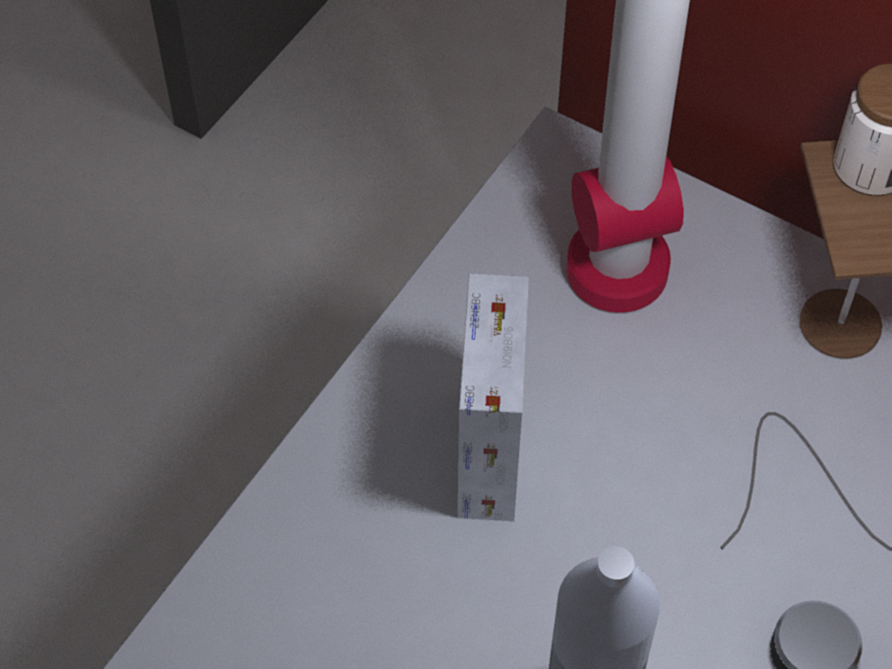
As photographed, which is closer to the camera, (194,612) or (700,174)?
(194,612)

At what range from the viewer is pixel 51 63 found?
302.1cm

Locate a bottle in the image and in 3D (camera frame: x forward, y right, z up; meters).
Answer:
(604,615), at (1.474, 0.133, -0.235)

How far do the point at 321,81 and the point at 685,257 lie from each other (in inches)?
45.69

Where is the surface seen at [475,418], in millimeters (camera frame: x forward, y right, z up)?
(1648, 27, -79)

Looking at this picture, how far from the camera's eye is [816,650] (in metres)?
1.702

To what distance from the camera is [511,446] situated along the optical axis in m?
1.687

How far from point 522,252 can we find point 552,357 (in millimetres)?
145

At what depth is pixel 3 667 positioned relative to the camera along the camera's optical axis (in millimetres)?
2419

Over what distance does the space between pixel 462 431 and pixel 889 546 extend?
0.473 metres

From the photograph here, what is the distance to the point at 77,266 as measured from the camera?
278.7cm

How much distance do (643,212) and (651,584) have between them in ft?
1.563

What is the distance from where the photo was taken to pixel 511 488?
1757 mm

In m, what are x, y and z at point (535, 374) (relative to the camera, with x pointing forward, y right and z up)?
(1.915, 0.097, -0.043)

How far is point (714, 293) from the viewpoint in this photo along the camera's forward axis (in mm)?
1973

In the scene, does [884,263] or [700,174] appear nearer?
[884,263]

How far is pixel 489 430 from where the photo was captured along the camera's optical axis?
65.55 inches

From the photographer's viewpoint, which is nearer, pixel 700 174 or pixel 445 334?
pixel 445 334
